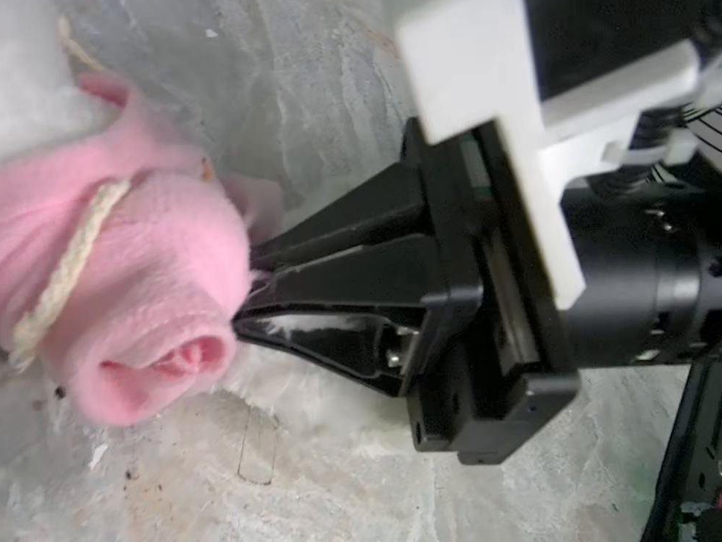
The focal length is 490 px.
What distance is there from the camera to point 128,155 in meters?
0.143

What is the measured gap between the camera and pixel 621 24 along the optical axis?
0.319 feet

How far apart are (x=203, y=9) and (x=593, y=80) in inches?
12.49

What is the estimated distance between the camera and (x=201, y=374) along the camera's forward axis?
0.431ft

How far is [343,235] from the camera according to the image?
6.25 inches

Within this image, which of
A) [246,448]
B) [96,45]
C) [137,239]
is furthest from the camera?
[96,45]

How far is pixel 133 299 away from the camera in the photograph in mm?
116

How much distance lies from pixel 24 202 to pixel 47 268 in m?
0.017

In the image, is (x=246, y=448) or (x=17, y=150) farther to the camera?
(x=246, y=448)

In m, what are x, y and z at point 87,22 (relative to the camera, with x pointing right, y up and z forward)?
(-0.164, 0.140, 0.282)

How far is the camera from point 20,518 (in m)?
0.162

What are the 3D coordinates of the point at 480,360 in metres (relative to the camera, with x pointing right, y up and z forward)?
(0.033, -0.025, 0.150)

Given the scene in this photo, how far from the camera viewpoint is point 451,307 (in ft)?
0.471

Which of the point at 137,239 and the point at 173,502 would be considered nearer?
the point at 137,239

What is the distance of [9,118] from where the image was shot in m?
0.125

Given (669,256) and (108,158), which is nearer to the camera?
(108,158)

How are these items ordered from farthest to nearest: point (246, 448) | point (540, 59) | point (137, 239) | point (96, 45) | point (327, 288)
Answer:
point (96, 45)
point (246, 448)
point (327, 288)
point (137, 239)
point (540, 59)

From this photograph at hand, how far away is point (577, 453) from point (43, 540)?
0.357 m

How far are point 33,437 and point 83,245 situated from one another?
11.1cm

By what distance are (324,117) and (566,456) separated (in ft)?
0.942

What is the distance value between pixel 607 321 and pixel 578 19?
3.61 inches

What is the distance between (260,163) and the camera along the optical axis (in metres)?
0.318

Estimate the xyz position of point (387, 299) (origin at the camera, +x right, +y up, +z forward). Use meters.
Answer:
(0.006, -0.008, 0.143)
